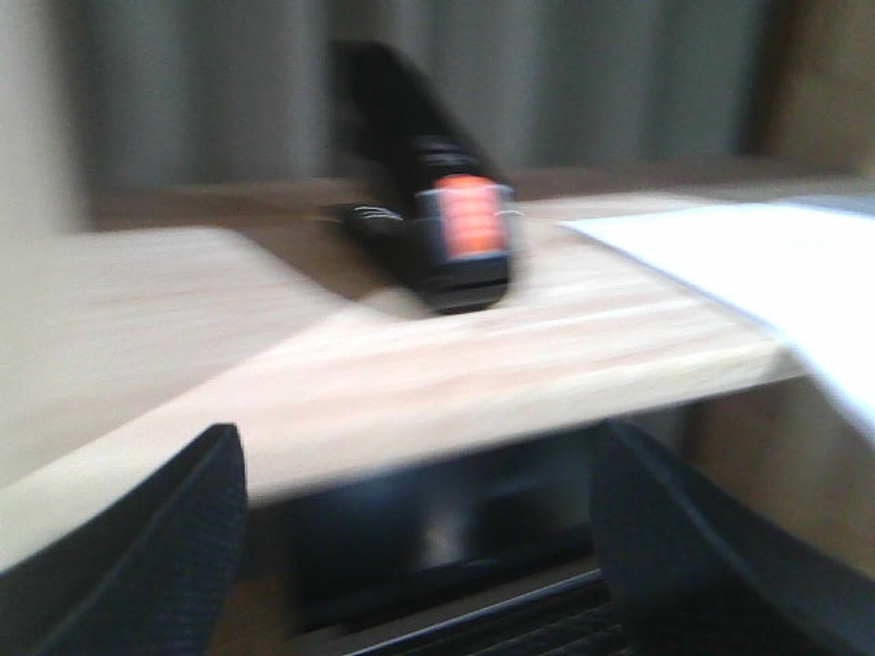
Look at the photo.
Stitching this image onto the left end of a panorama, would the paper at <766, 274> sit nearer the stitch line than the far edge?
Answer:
yes
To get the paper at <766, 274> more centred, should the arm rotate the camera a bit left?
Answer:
no
